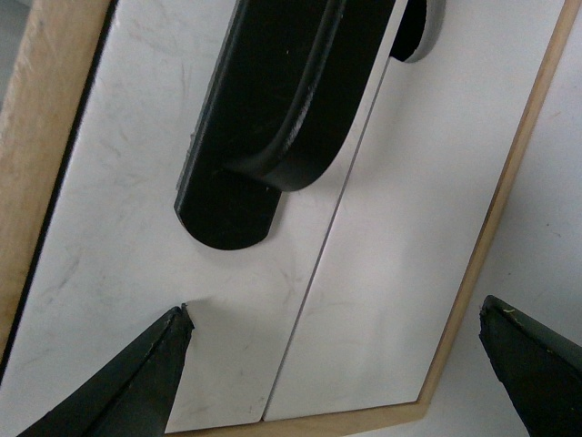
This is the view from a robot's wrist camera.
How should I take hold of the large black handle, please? Grip the raised bar and pull gently.
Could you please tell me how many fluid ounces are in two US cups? Two US cups equal 16 US fluid ounces.
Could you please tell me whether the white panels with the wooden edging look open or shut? They look shut, with only a thin gap between them.
How far is the surface at <268, 423> from me, looking through this camera in meters? Round it. Reply in plain English. Roughly 0.13 m from the viewpoint.
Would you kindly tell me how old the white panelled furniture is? I'm sorry, but I can't tell its age from the photo.
Depth to the surface at <142, 194>, please. (in meters) Round it. Reply in plain English. It's roughly 0.09 m from the lens.
